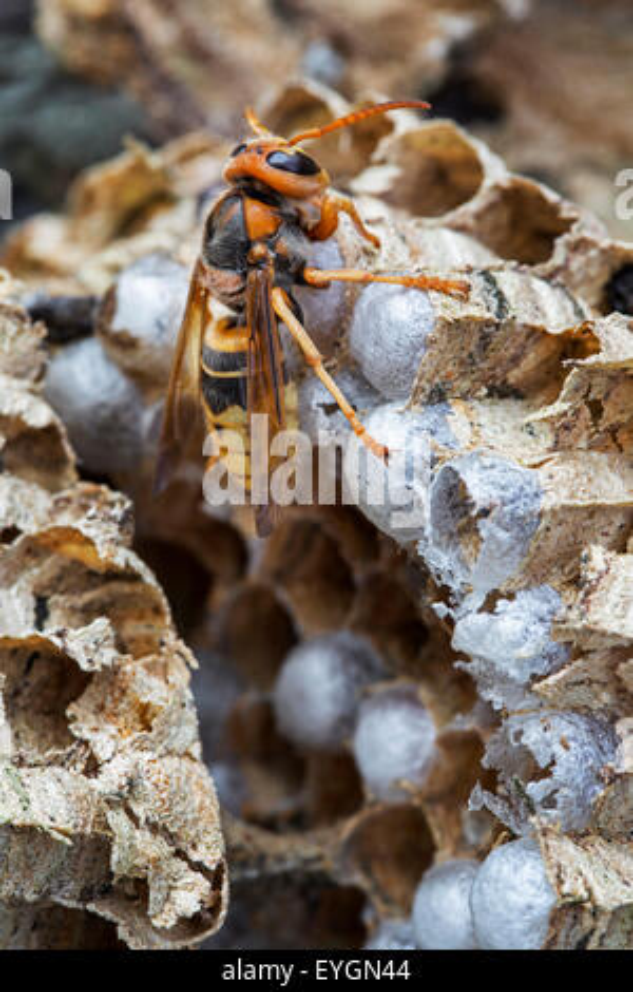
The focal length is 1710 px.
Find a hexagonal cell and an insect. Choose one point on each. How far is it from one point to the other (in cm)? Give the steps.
Hexagonal cell: pixel (427, 169), depth ≈ 12.8 cm
Insect: pixel (262, 294), depth ≈ 11.1 cm
Gap across the image ≈ 1.6 cm
Depth gap = 12.8 − 11.1 = 1.7 cm
Total distance = √(gap across the image² + depth gap²) = √(1.6² + 1.7²) = 2.3 cm
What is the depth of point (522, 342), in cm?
10.6
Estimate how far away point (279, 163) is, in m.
0.11
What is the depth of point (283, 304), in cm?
11.0
